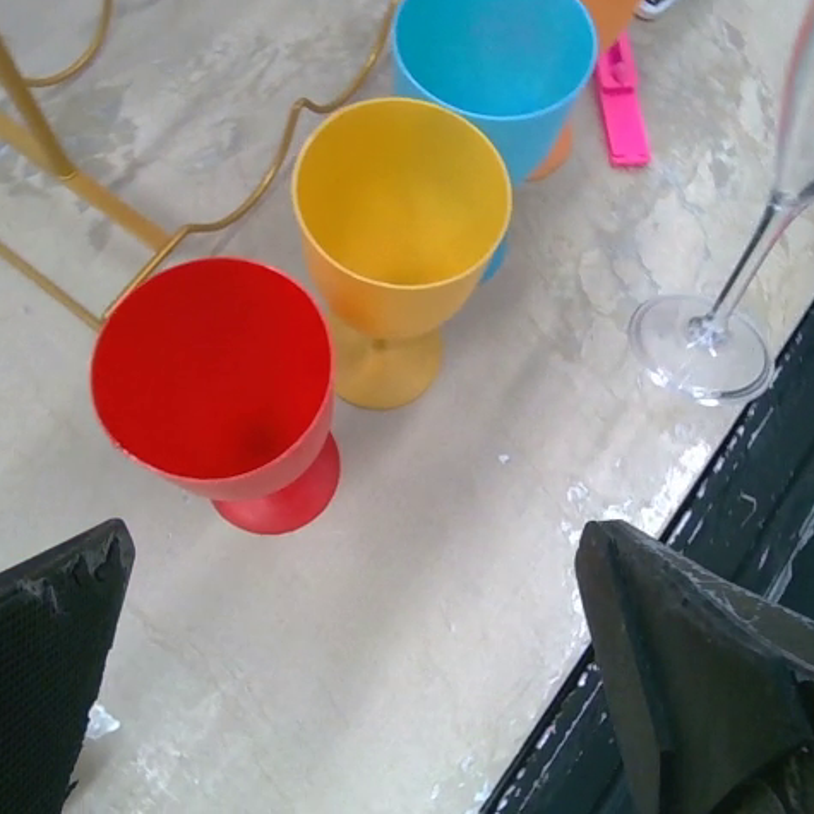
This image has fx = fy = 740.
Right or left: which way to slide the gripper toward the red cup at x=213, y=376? Left.
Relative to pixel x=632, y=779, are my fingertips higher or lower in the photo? Higher.
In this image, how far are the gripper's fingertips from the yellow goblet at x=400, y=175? Approx. 8.6 in.
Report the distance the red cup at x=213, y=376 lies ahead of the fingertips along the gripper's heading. Approx. 5.6 in.
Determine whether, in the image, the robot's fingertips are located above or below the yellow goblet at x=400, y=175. Below.
